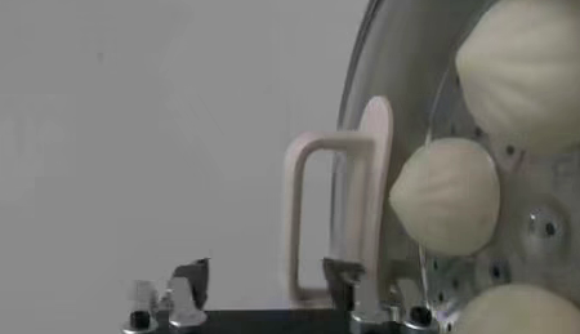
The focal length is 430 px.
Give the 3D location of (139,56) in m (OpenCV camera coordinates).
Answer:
(-0.174, -0.129, 0.478)

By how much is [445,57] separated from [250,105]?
0.256 meters

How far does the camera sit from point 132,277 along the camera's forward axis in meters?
0.503

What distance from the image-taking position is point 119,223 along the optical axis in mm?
494

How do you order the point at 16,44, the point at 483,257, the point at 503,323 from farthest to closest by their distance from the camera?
the point at 16,44 > the point at 483,257 > the point at 503,323

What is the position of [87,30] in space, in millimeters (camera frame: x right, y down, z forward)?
(-235, -158, 468)

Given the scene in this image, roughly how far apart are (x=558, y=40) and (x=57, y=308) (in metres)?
0.551

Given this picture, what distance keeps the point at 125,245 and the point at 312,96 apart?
28.8cm

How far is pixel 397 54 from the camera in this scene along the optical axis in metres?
0.299

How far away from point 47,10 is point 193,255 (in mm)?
334

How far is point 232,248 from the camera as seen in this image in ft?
1.694

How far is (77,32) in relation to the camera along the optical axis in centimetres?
46.7

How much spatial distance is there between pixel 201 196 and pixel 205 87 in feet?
0.427

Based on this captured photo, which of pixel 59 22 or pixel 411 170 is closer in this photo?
pixel 411 170

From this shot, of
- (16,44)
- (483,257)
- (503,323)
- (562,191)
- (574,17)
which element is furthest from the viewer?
(16,44)

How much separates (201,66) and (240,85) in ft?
0.165

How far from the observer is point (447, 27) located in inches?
11.21

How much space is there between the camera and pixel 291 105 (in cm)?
50.8

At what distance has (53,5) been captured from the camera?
46.1 centimetres

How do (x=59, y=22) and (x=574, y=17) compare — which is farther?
(x=59, y=22)

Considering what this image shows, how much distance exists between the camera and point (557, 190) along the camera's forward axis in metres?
0.222

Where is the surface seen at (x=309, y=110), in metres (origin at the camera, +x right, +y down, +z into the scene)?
(0.022, -0.067, 0.510)

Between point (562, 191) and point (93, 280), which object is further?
point (93, 280)
